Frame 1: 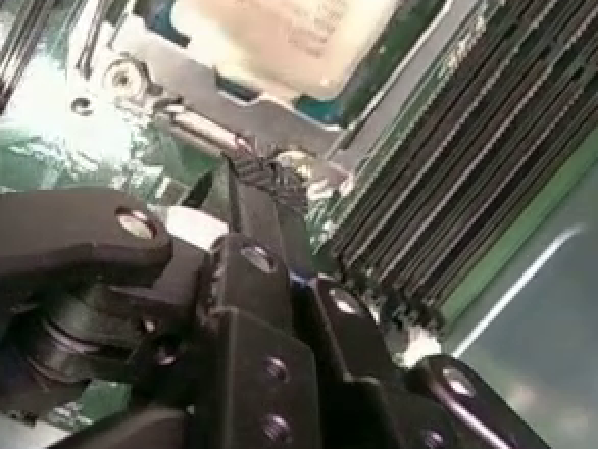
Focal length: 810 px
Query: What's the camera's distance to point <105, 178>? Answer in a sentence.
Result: It's 7.8 inches away.
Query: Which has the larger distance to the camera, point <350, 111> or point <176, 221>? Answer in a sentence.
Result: The farther one is point <350, 111>.
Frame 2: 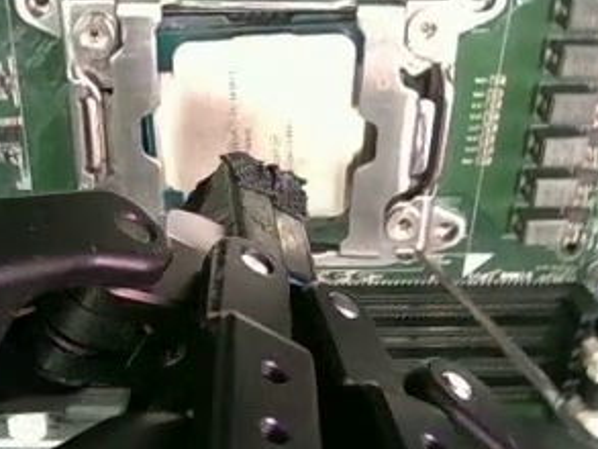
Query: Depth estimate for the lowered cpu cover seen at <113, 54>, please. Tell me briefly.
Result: Looks like 6.7 inches.
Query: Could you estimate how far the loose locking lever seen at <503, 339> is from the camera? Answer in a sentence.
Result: I'd estimate 8.6 inches.
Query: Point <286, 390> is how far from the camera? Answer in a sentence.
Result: It's about 3.5 inches away.
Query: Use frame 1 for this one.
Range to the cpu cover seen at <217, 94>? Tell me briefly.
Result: 7.3 inches or so.
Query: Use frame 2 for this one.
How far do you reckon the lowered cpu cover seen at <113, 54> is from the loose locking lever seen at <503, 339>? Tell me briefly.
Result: Looks like 4.8 inches.
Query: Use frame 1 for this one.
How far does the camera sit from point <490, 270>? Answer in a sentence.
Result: The camera is 8.9 inches from point <490, 270>.
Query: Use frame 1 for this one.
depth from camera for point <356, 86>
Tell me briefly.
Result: 7.5 inches from the camera.
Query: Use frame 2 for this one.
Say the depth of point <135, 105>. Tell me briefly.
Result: Roughly 6.9 inches.
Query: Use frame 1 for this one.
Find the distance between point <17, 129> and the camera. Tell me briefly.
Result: Depth: 7.4 inches.
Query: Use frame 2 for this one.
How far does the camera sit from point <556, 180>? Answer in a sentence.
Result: The camera is 7.6 inches from point <556, 180>.
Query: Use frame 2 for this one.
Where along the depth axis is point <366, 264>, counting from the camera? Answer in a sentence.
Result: That's 8.1 inches.
